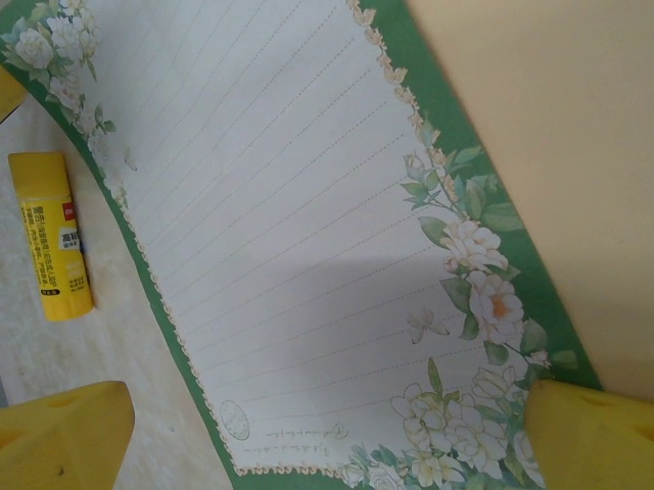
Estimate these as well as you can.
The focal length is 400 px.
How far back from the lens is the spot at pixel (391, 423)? about 4.8 in
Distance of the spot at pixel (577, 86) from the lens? about 2.9 in
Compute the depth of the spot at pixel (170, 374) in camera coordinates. about 8.1 in
